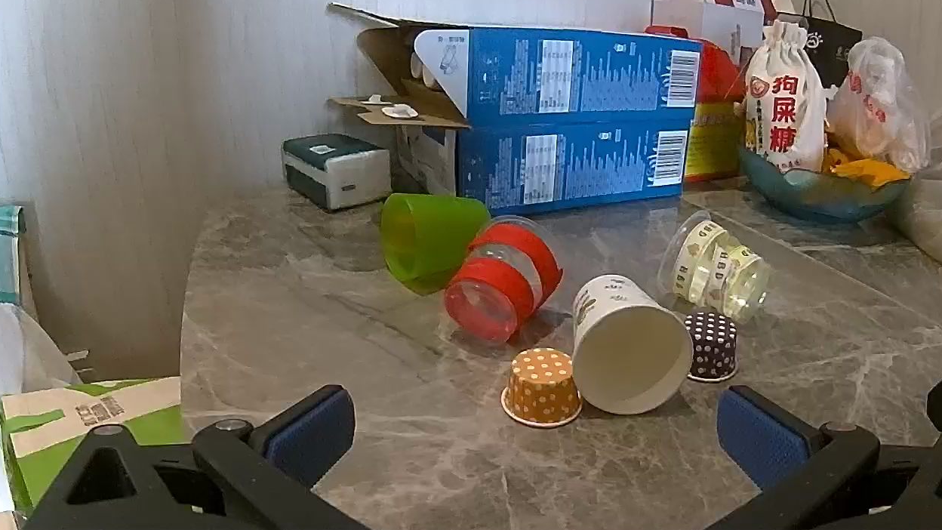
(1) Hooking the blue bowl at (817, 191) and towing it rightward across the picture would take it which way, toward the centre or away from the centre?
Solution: away from the centre
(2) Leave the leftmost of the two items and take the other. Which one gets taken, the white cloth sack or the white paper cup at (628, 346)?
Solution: the white cloth sack
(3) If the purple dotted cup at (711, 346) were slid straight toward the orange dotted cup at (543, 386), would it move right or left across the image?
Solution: left
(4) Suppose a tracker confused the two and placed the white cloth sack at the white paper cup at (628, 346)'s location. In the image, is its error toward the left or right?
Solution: left
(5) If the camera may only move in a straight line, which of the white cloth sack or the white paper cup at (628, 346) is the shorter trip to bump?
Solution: the white paper cup
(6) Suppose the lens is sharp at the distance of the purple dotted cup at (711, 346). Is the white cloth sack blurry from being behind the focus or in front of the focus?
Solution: behind the focus
